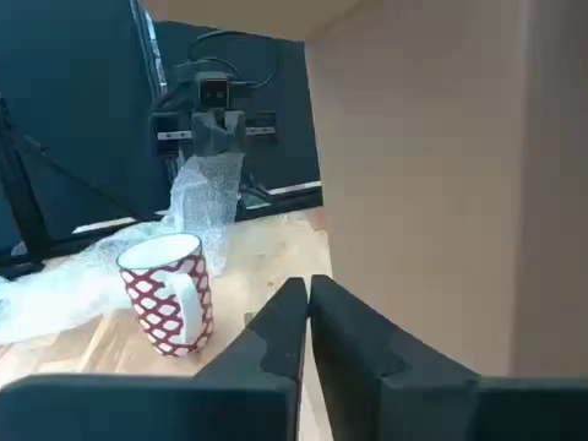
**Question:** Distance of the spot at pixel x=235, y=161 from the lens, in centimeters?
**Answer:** Approx. 54cm.

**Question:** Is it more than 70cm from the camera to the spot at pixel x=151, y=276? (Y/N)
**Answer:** N.

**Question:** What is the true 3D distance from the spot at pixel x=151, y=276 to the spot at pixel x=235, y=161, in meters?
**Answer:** Approx. 0.23m.

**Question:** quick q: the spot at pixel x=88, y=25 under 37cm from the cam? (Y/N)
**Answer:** N.

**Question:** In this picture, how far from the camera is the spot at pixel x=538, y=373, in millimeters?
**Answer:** Approx. 147mm.

